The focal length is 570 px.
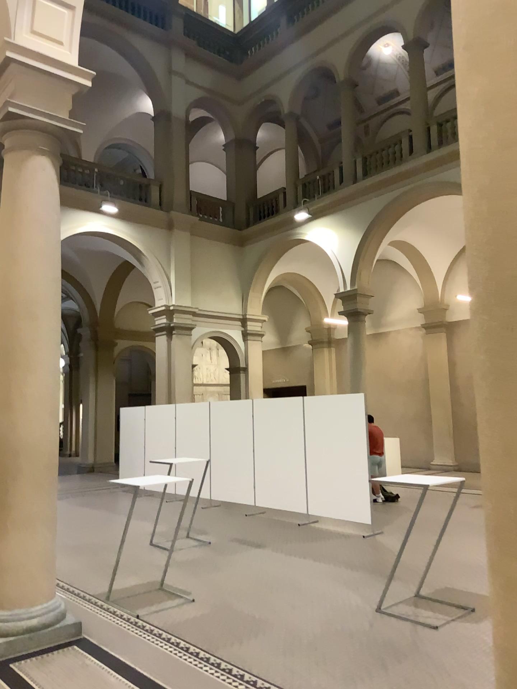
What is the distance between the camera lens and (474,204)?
62.0 inches

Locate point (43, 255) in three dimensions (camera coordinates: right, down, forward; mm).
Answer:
(-1798, -683, 4805)

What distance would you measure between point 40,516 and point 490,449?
157 inches

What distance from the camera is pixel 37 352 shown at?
4.62 metres

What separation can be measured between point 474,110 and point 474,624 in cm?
415

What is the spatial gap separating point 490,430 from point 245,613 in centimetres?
387

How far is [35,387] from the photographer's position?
4559mm

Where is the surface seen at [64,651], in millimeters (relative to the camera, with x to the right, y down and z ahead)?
(-1369, 2232, 4066)

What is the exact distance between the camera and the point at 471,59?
160cm

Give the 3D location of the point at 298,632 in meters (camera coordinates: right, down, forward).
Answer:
(0.31, 2.24, 4.34)

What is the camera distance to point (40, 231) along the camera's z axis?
4809 mm

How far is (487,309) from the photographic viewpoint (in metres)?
1.48

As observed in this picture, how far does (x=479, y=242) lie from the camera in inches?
60.9

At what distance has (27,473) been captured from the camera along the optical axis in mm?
4445

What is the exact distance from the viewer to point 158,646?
4098 millimetres
